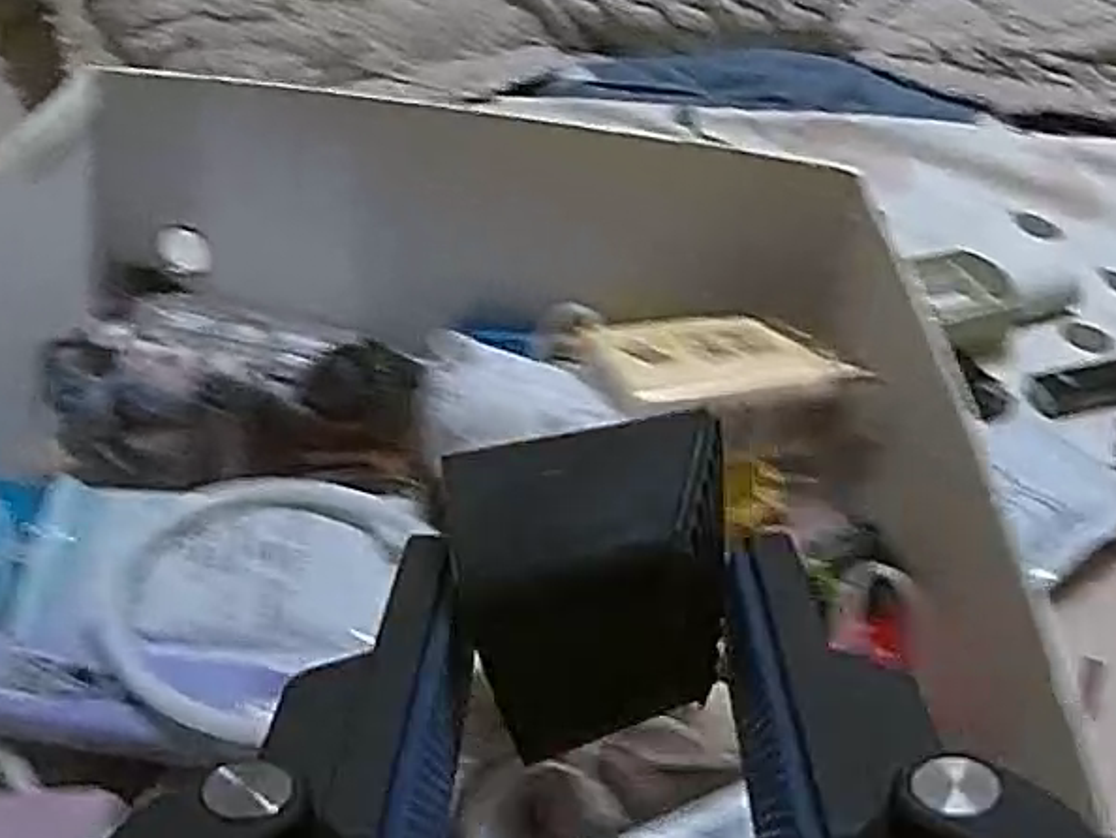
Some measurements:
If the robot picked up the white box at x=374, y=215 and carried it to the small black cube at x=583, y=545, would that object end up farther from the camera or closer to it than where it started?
closer
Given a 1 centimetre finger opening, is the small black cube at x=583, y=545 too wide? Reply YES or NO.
YES.
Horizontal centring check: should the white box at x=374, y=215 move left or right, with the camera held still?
right
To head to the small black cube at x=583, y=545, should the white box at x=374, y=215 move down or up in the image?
down
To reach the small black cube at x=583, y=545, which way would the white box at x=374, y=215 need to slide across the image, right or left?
right
